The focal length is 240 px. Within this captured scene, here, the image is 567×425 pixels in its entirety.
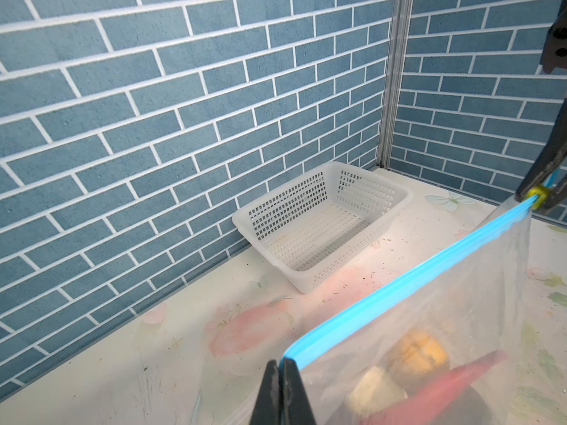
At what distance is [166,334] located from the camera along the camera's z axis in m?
0.460

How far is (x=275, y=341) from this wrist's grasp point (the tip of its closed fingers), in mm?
367

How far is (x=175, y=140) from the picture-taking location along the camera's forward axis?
45.3cm

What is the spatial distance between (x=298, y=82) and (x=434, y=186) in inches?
19.06

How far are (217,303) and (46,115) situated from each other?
1.311 ft

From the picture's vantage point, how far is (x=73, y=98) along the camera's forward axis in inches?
13.85

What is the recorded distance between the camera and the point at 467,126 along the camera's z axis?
670 mm

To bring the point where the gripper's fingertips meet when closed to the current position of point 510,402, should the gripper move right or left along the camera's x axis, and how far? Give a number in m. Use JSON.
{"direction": "right", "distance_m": 0.311}

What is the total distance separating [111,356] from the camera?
0.439 m

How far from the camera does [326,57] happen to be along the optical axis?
597 millimetres

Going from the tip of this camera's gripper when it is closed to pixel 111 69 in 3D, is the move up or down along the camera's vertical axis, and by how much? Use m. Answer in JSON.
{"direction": "up", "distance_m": 0.255}

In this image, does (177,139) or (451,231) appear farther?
(451,231)

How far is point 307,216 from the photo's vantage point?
0.684 meters

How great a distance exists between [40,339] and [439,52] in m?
1.082

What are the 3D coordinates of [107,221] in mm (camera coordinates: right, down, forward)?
(-321, 16, 430)

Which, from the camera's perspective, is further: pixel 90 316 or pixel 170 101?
pixel 90 316

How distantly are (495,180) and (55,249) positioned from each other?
1008mm

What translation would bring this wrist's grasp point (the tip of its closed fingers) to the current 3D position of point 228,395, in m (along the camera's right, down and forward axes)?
(-0.086, 0.216, 0.269)

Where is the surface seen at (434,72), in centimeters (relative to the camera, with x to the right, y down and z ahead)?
(40.8, -35.0, 68.4)

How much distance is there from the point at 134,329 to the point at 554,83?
39.12 inches

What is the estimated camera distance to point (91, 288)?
45.1 cm

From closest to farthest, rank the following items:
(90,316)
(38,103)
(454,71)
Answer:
(38,103) → (90,316) → (454,71)

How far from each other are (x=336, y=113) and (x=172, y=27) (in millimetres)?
433

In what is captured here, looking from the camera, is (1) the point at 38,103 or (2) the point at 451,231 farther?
(2) the point at 451,231

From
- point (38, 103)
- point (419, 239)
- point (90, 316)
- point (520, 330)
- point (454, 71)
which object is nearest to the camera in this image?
point (38, 103)

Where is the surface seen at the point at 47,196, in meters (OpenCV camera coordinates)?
(-0.368, -0.023, 0.367)

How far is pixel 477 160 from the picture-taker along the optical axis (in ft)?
2.230
